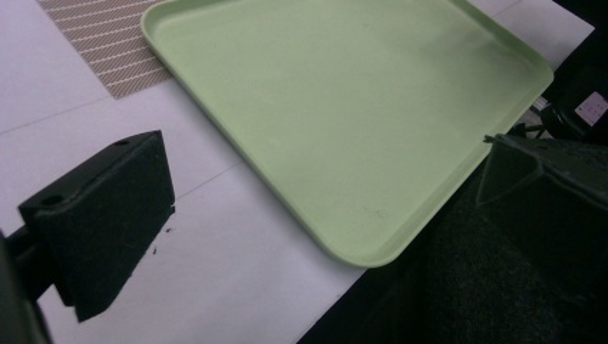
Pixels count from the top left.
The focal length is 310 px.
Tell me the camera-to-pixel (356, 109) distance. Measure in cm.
26.3 centimetres

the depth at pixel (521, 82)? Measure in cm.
35.2 centimetres

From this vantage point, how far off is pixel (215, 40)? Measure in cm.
26.2 centimetres

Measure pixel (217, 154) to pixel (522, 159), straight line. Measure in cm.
17.8 centimetres

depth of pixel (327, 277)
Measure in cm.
18.8 centimetres

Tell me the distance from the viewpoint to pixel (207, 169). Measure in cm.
20.4 centimetres

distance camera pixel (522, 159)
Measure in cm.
7.2 centimetres

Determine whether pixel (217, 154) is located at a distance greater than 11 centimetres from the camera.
yes

